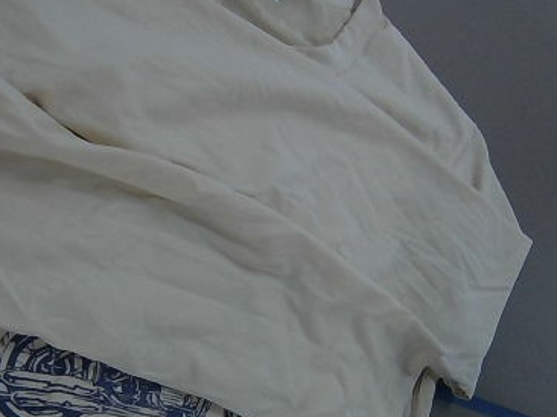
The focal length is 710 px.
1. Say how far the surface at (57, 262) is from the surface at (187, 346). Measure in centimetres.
About 7.9 cm.
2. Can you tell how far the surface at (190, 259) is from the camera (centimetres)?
About 35.6 cm.
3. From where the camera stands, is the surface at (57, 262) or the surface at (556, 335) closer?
The surface at (57, 262).
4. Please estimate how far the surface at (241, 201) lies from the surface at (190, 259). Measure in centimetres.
About 4.3 cm.
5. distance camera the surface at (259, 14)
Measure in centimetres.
About 41.6 cm.
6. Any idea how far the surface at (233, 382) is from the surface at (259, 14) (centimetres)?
About 20.9 cm.
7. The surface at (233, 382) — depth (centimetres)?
About 36.0 cm.
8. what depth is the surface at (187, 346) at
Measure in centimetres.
About 34.6 cm.
